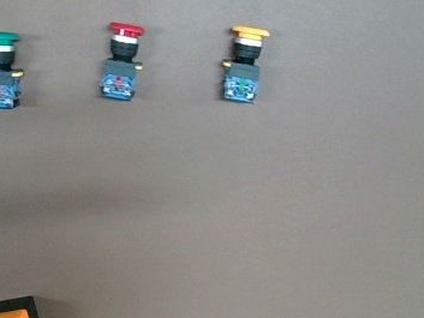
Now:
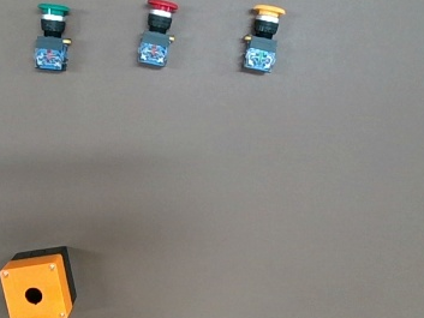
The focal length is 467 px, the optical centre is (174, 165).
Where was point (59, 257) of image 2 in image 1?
[23, 312]
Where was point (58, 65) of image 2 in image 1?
[8, 102]
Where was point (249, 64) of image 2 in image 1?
[229, 94]
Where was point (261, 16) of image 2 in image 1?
[241, 39]
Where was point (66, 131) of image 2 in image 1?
[24, 172]
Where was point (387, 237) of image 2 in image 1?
[384, 273]
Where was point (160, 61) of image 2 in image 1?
[126, 94]
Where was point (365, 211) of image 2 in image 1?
[360, 247]
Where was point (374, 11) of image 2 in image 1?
[370, 27]
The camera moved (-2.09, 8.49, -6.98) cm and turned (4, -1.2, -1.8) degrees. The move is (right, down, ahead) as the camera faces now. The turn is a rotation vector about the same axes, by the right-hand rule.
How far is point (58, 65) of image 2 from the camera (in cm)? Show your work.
Match in image 1: (8, 102)
Lens distortion: small
With the camera's turn undone = (8, 102) rotated by (-4, 1.2, 1.8) degrees = (22, 130)
Parallax in y = 130 - 65 = 65 px
Pixels from centre = 130 - 165 = -35 px
Depth = (focal length * move down - pixels from centre * move ahead) / parallax = (467 * 8.49 - (-35) * (-6.98)) / 65 = (3964.83 - 244.3) / 65 = 3720.53 / 65 = 57.2 cm
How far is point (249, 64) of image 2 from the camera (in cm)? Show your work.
Match in image 1: (229, 94)
Lens distortion: small
With the camera's turn undone = (229, 94) rotated by (-4, 1.2, 1.8) degrees = (240, 129)
Parallax in y = 129 - 64 = 65 px
Pixels from centre = 129 - 165 = -36 px
Depth = (focal length * move down - pixels from centre * move ahead) / parallax = (467 * 8.49 - (-36) * (-6.98)) / 65 = (3964.83 - 251.28) / 65 = 3713.55 / 65 = 57.1 cm
